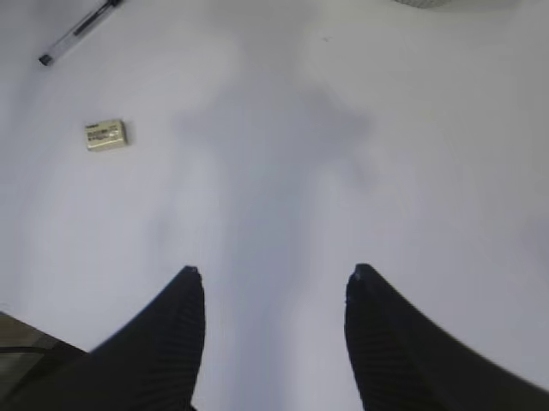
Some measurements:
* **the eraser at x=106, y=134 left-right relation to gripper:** Left
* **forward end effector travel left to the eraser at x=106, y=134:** 10 inches
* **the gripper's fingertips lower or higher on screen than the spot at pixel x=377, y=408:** Higher
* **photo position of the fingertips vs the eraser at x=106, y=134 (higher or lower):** Lower
